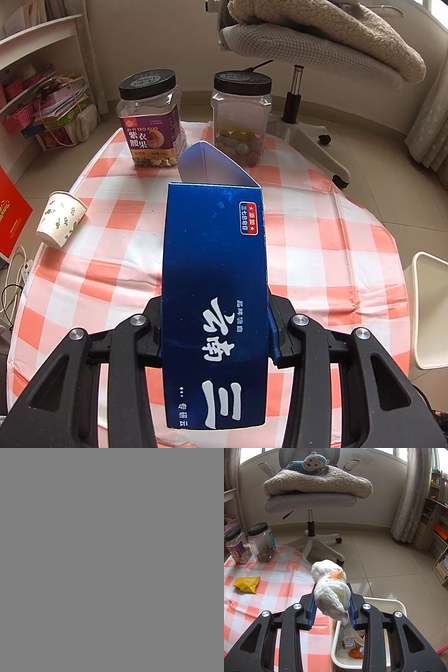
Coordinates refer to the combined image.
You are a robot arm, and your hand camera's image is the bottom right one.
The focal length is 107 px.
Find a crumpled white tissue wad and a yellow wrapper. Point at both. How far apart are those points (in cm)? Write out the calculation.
Crumpled white tissue wad: at (331, 586), depth ≈ 9.2 cm
Yellow wrapper: at (246, 584), depth ≈ 30.0 cm
Gap in the image plane ≈ 33.4 cm
Depth gap = 30.0 - 9.2 = 20.8 cm
Straight-line distance = sqrt(gap in the image plane^2 + depth gap^2) = sqrt(33.4^2 + 20.8^2) = 39.3 cm
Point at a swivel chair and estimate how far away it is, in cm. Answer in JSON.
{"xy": [312, 498], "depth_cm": 39.7}
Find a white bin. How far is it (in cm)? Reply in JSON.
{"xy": [393, 603], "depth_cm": 30.5}
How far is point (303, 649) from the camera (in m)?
0.194
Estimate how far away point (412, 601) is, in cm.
57.4
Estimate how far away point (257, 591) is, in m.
0.307
